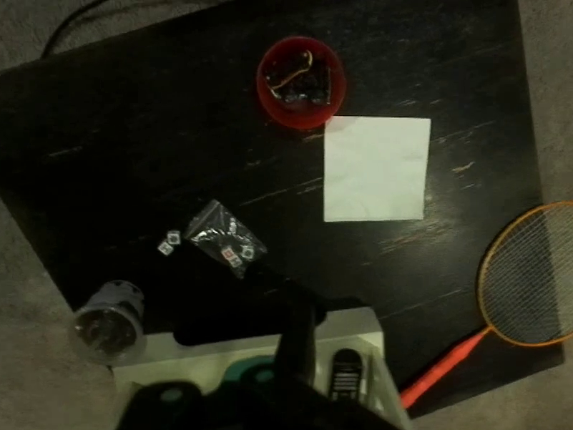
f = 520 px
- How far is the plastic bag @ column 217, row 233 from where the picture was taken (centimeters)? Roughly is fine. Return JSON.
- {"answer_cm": 82}
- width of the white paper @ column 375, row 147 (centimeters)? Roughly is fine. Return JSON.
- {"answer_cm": 16}
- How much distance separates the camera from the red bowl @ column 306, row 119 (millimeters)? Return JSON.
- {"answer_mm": 745}
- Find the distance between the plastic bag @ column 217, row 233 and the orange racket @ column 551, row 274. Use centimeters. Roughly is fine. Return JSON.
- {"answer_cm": 60}
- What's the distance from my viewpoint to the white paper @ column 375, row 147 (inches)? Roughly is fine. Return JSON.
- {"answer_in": 32}
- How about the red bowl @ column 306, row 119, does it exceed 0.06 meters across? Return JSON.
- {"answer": true}
